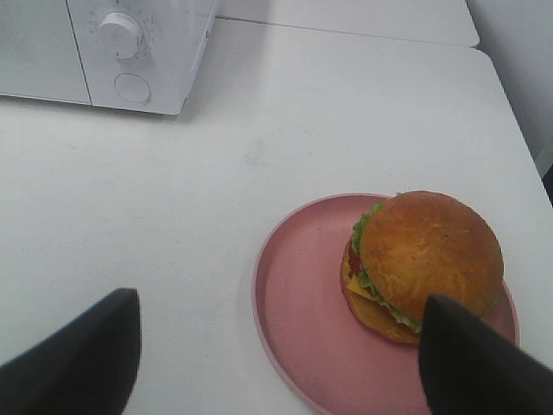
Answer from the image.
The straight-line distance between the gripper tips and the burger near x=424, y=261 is 21.8 centimetres.
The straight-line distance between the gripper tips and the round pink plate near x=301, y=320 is 26.2 centimetres.
